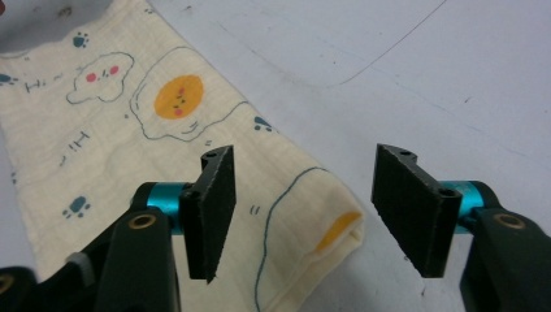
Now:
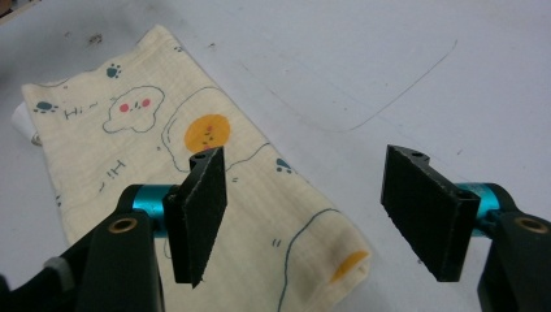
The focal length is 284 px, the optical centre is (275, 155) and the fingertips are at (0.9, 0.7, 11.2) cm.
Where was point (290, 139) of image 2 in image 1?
[272, 97]
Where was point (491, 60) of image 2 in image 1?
out of view
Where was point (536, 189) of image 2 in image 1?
out of view
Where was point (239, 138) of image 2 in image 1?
[213, 97]
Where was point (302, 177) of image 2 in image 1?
[283, 135]
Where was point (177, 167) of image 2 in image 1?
[145, 134]
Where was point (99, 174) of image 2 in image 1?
[60, 148]
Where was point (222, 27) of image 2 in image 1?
out of view
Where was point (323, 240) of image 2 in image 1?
[308, 204]
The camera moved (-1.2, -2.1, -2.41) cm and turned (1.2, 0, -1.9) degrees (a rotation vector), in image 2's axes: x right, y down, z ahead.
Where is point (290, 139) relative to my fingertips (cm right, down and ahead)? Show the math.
Match in image 1: (272, 97)
Lens distortion: small
With the camera's turn undone = (272, 97) rotated by (-1.2, 0, 1.9) degrees = (274, 103)
Disparity in y = 103 − 139 = -36 px
Pixels from centre = 103 − 155 = -52 px
Depth = (focal length × move down − pixels from centre × move ahead) / disparity = (284 × (-2.1) − (-52) × (-2.41)) / (-36) = (-596.4 − 125.32) / (-36) = -721.72 / (-36) = 20.0 cm
Right of the camera = (x − centre x) × depth / focal length = (290 − 275) × 20.0 / 284 = 1.1 cm
Down from the camera = (y − centre y) × depth / focal length = (139 − 155) × 20.0 / 284 = -1.1 cm
From the fingertips = (right, down, depth) − fingertips = (1.1, -1.1, 20.0) − (0.9, 0.7, 11.2) = (0.2, -1.8, 8.8) cm
Between the fingers? no
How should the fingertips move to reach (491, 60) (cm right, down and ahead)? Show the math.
Match in image 1: out of view, so can't triangulate
Depth ≈ 20.1 cm
Right of the camera ≈ 15.6 cm
Down from the camera ≈ -6.8 cm
From the fingertips = (right, down, depth) − fingertips = (15.6, -6.8, 20.1) − (0.9, 0.7, 11.2) = (14.7, -7.5, 8.9) cm
Between the fingers? no
